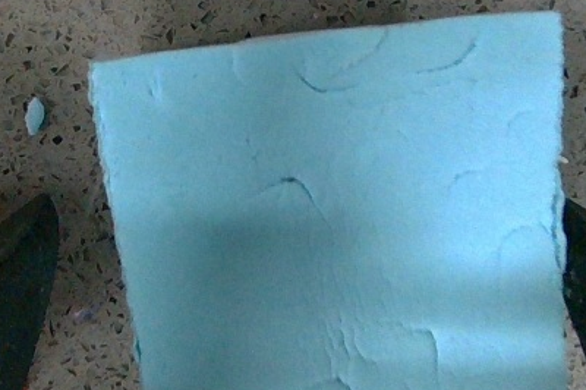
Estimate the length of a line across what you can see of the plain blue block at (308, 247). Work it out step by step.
Real span ≈ 5.6 cm
Endpoints: (123, 263), (559, 227)
Span in pixels = sqrt((559 - 123)^2 + (263 - 227)^2) = 437 px
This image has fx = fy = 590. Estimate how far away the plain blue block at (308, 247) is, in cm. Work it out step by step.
Depth = focal length * real span / span in pixels = 590 * 5.6 / 437 = 7.6 cm
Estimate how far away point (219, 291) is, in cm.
7.3
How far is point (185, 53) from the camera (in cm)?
7.0
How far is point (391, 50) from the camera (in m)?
0.071
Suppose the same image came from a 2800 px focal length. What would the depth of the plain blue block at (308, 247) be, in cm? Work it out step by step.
Depth = focal length * real span / span in pixels = 2800 * 5.6 / 437 = 35.9 cm
